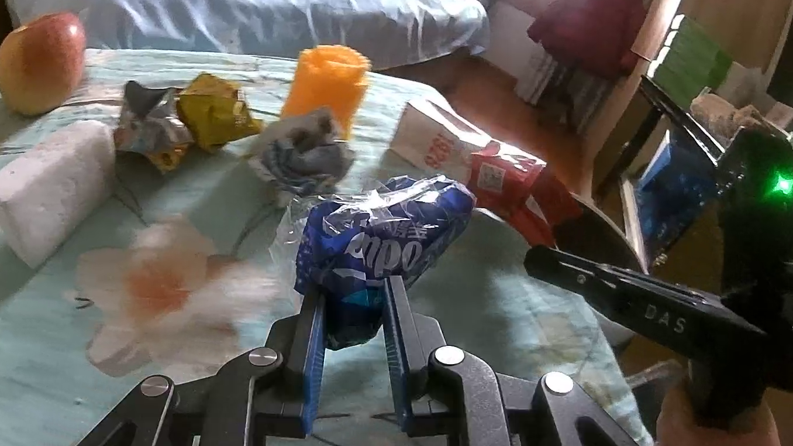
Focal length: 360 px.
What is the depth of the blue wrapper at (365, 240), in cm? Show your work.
Physical size ~ 4.5 cm
Endpoints: (321, 203), (414, 281)
Size in pixels = sqrt((414 - 321)**2 + (281 - 203)**2) = 121 px
Depth = focal length * physical size / size in pixels = 360 * 4.5 / 121 = 13.4 cm
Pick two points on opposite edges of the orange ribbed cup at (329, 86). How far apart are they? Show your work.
Physical size ~ 4.9 cm
Endpoints: (295, 76), (362, 97)
Size in pixels = sqrt((362 - 295)**2 + (97 - 76)**2) = 70 px
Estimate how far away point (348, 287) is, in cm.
11.1
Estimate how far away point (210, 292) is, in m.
0.164
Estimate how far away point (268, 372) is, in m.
0.073
